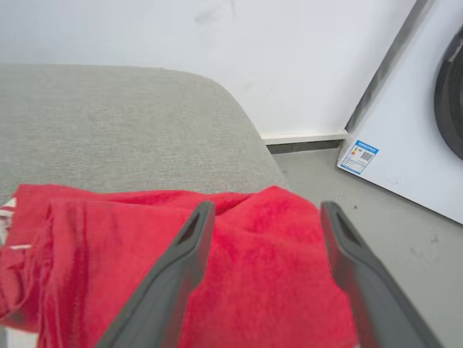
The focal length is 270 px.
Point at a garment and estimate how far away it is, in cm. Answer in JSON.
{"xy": [268, 330], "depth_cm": 14.4}
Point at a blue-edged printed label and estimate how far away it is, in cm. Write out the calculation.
Pixel: (363, 153)
Endpoints: (350, 170), (368, 144)
Span in pixels = √((368 − 350)² + (170 − 144)²) = 32 px
True span ≈ 9.9 cm
Depth = focal length × true span / span in pixels = 270 × 9.9 / 32 = 83.5 cm
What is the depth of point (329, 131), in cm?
90.2
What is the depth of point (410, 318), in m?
0.063
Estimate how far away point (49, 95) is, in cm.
25.9
